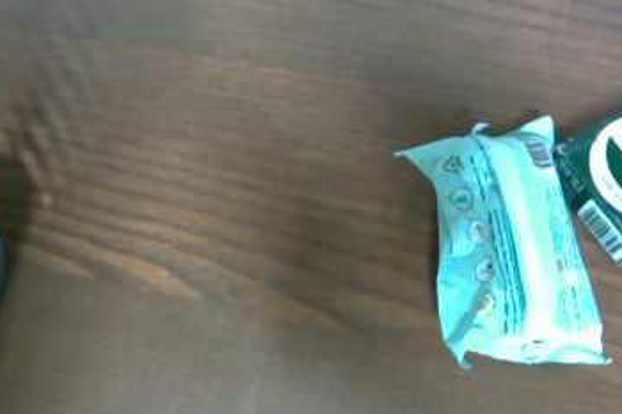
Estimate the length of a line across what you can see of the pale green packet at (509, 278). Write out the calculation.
Actual size ≈ 11.1 cm
Endpoints: (473, 129), (530, 362)
Apparent size = √((530 − 473)² + (362 − 129)²) = 240 px
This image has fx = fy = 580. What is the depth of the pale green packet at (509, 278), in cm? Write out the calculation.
Depth = focal length × actual size ÷ apparent size = 580 × 11.1 ÷ 240 = 26.8 cm
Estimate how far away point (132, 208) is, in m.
0.318
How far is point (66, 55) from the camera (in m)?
0.351
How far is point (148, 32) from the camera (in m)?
0.351
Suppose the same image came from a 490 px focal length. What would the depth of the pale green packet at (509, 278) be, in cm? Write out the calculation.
Depth = focal length × actual size ÷ apparent size = 490 × 11.1 ÷ 240 = 22.7 cm
